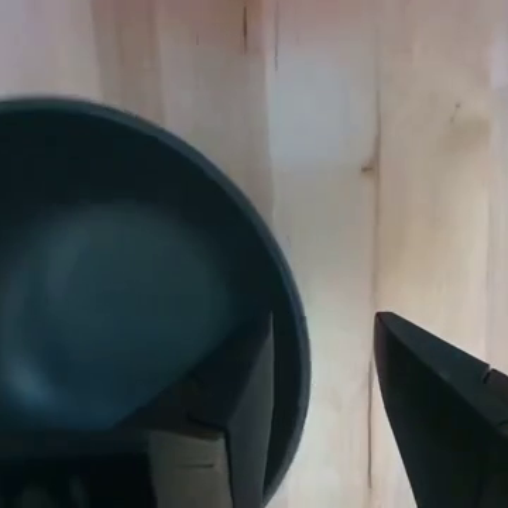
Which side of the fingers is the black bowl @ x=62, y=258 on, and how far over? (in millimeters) Approximately 102 millimeters left.
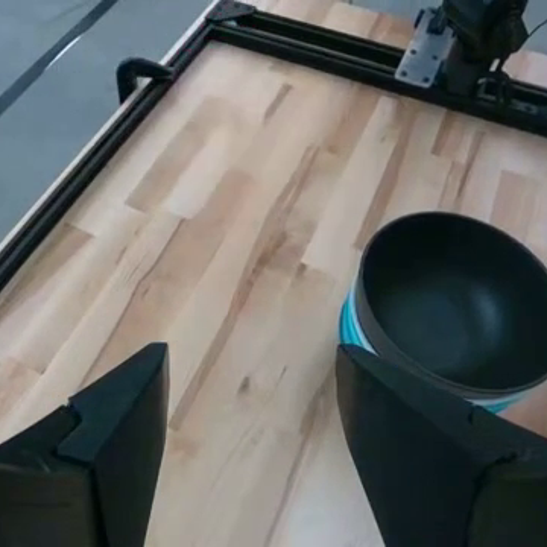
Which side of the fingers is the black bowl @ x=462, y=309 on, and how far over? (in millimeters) Approximately 201 millimeters right.
